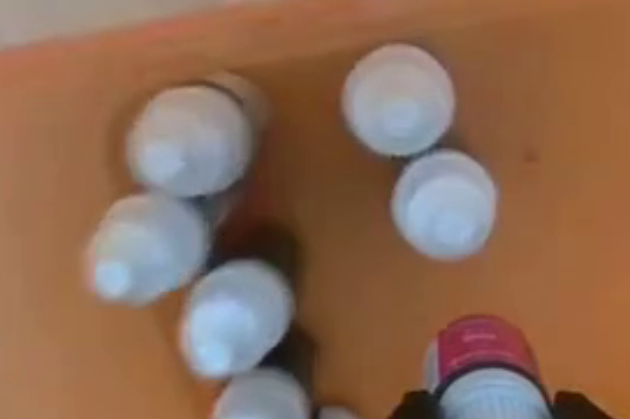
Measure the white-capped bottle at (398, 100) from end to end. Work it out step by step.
Actual size ≈ 1.8 cm
Edge pixels: (359, 61), (438, 140)
Size in pixels = √((438 - 359)² + (140 - 61)²) = 112 px
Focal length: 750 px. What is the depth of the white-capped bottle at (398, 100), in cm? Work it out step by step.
Depth = focal length · actual size / size in pixels = 750 · 1.8 / 112 = 12.1 cm
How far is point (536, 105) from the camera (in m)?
0.154
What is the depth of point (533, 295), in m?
0.170
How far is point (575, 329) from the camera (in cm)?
17.4
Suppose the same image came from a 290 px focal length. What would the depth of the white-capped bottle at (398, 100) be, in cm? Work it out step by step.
Depth = focal length · actual size / size in pixels = 290 · 1.8 / 112 = 4.7 cm
